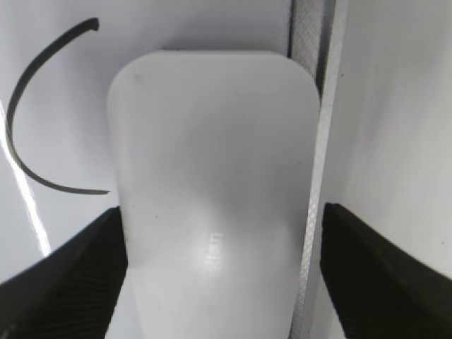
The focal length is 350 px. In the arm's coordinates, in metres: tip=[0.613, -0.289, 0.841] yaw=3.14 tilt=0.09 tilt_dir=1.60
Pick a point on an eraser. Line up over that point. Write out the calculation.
Eraser: at (212, 177)
Spot straight below the gripper: (224, 229)
Offset right in the image: about -0.004 m
Offset up in the image: about 0.024 m
Image right, in the arm's axes = (cos(yaw), sin(yaw)) = (cos(3.14), sin(3.14)) = (-1.000, 0.002)
Image up, in the arm's axes = (-sin(yaw), cos(yaw)) = (-0.002, -1.000)
Move = offset right * image right + offset up * image up = -0.004 * (-1.000, 0.002) + 0.024 * (-0.002, -1.000) = (0.004, -0.024) m
Goal = tip + move = (0.613, -0.289) + (0.004, -0.024) = (0.617, -0.313) m
Distance to move = sqrt(0.004^2 + (-0.024)^2) = 0.024 m
Already lined up (within 0.02 m)? 0.024 >= 0.02, so no
